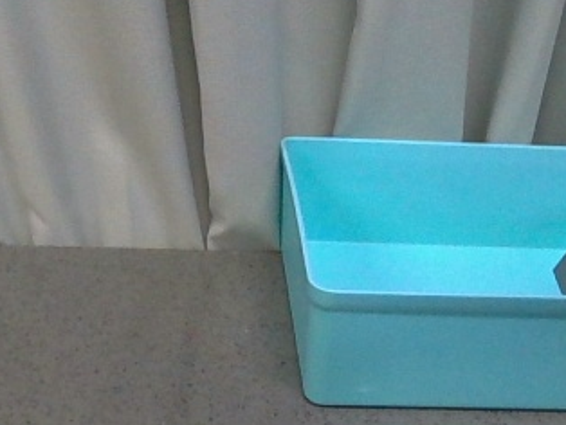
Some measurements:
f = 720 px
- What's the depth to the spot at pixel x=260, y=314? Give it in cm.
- Approximately 57.3 centimeters.
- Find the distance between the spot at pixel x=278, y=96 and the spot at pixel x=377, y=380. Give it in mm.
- Approximately 247 millimeters.
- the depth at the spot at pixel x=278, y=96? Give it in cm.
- Approximately 59.5 centimeters.
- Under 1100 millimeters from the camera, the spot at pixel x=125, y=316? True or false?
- True.
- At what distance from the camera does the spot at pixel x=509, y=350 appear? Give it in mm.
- Approximately 459 millimeters.
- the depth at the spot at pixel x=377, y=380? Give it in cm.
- Approximately 46.7 centimeters.
